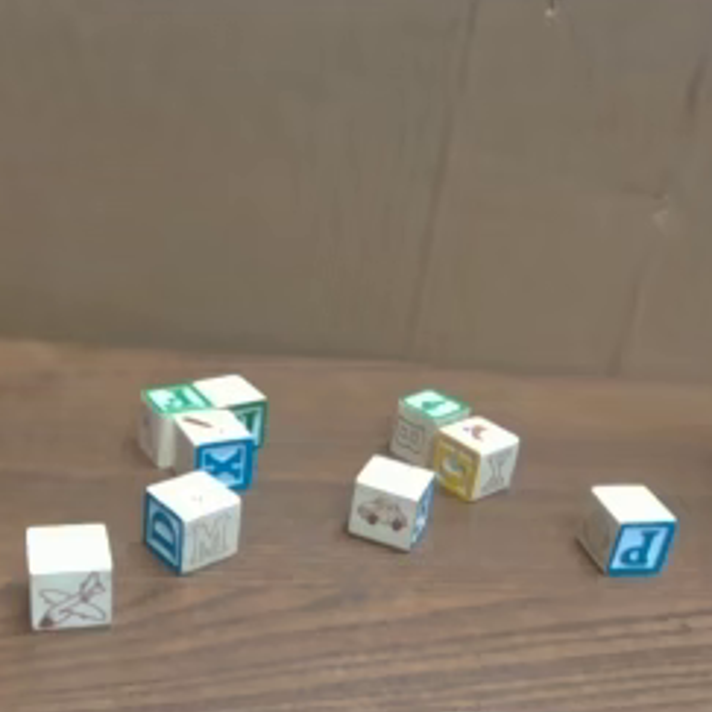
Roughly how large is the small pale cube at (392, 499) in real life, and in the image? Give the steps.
Real span ≈ 3.7 cm
Opposite edges: (381, 540), (403, 464)
Apparent span = √((403 - 381)² + (540 - 464)²) = 79 px
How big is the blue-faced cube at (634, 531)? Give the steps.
Real span ≈ 4.4 cm
Opposite edges: (578, 531), (675, 531)
Apparent span = 675 - 578 = 97 px
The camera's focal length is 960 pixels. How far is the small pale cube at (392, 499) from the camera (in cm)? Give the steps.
Depth = focal length · real span / apparent span = 960 · 3.7 / 79 = 45.0 cm
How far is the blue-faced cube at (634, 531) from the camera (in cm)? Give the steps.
Depth = focal length · real span / apparent span = 960 · 4.4 / 97 = 43.5 cm
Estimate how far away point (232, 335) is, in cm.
63.0
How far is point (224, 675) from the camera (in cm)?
36.0
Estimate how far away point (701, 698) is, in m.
0.377
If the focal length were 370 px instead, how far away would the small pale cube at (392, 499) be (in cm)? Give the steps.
Depth = focal length · real span / apparent span = 370 · 3.7 / 79 = 17.3 cm
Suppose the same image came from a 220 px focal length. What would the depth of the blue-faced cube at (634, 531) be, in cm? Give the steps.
Depth = focal length · real span / apparent span = 220 · 4.4 / 97 = 10.0 cm
